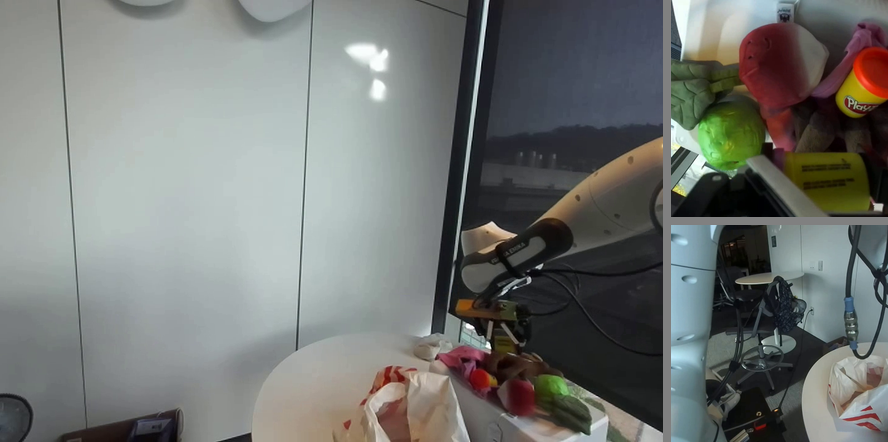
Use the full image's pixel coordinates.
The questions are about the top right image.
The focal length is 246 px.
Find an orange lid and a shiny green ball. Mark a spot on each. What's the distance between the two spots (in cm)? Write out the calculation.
Orange lid: at (881, 72), depth: about 21.0 cm
Shiny green ball: at (732, 134), depth: about 25.7 cm
Gap across the image: about 14.5 cm
Depth gap = 25.7 - 21.0 = 4.7 cm
Distance = sqrt(gap across the image^2 + depth gap^2) = sqrt(14.5^2 + 4.7^2) = 15.2 cm
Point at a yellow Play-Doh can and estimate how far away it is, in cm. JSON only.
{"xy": [826, 181], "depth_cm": 13.1}
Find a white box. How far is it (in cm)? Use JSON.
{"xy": [843, 30], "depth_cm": 23.0}
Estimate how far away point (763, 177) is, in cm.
10.7
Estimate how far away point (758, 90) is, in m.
0.213
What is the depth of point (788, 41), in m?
0.199
